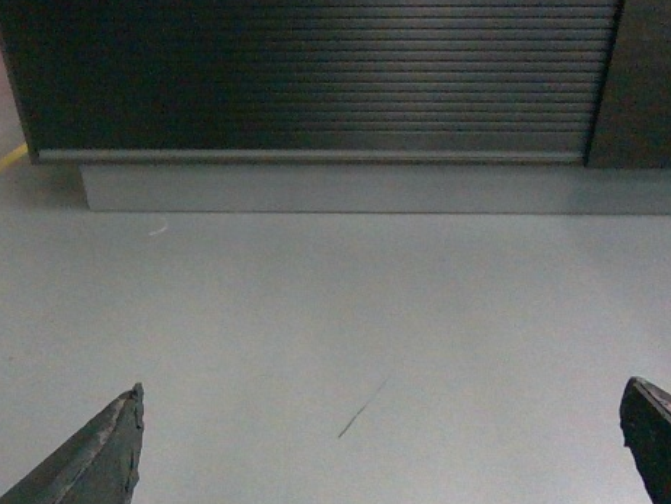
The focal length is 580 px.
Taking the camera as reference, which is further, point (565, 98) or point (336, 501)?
point (565, 98)

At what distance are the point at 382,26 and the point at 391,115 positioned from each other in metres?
0.19

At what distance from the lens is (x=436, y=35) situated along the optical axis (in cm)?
125.6

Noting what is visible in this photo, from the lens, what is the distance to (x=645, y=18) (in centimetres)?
119.7

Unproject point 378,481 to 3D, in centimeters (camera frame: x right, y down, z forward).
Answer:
(6.0, 32.4, 81.1)

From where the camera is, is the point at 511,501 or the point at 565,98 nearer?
the point at 511,501

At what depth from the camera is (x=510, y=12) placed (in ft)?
4.02

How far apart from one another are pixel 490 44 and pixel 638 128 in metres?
0.38

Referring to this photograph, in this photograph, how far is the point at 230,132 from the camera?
138.1 centimetres

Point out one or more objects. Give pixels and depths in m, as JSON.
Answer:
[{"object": "thin dark scratch", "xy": [360, 410], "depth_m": 0.937}]

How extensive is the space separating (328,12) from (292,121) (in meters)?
0.25

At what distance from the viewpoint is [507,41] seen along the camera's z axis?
4.108 feet

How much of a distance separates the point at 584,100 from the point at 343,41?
542mm

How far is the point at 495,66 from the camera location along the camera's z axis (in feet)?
4.20

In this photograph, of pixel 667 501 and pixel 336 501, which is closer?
pixel 667 501

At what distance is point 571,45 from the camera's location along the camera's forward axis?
1.24m

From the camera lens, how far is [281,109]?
4.422 ft

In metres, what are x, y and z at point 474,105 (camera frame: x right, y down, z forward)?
(0.310, -0.328, 1.324)
